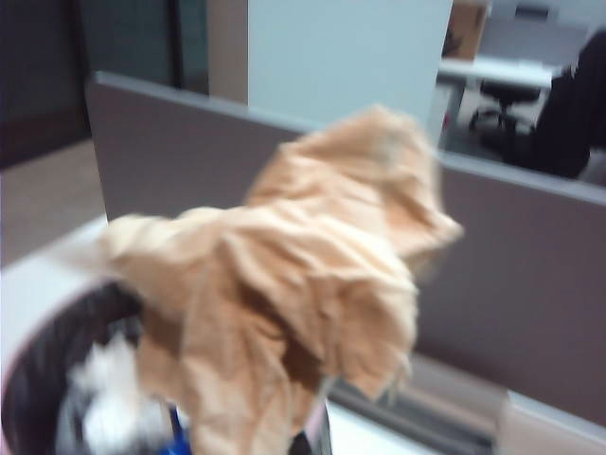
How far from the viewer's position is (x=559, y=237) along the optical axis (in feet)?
1.675

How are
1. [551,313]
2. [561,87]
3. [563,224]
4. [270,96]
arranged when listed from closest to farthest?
[563,224], [551,313], [270,96], [561,87]

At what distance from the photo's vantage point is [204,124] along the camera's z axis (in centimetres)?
67.0

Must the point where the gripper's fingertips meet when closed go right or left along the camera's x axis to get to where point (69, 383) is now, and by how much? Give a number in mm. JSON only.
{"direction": "left", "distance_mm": 186}

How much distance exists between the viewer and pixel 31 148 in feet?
9.882

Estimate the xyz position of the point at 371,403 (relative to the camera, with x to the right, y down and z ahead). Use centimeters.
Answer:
(9.3, 26.0, 63.6)

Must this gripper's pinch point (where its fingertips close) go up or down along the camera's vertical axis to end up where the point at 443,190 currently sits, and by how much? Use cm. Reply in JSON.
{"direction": "up", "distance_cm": 8.3}

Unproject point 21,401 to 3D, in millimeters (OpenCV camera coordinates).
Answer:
(-204, 124, 305)

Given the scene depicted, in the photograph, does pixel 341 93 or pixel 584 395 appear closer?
pixel 584 395

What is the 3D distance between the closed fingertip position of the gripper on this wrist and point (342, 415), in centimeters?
57.0

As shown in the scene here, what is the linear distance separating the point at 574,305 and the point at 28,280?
0.895 m

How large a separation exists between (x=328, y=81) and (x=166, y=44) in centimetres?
239.9

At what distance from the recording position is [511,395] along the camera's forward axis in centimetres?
63.7

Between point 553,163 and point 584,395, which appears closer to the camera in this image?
point 584,395

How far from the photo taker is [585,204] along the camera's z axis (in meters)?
0.483

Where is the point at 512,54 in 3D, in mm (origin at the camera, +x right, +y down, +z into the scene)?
(1536, -1289, 3254)

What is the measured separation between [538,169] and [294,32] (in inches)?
62.30

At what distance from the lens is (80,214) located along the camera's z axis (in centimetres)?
242.0

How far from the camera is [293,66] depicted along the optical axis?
1919mm

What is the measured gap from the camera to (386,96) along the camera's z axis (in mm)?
2155

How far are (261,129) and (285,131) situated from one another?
0.039 metres

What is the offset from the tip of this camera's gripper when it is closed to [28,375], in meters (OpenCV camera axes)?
(-0.201, 0.075, 0.228)

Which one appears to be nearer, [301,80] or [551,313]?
[551,313]

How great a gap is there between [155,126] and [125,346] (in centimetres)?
43.9

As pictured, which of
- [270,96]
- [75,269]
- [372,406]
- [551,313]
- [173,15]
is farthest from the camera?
[173,15]

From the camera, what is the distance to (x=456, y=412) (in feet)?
2.071

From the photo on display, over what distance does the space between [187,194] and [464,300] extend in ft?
1.581
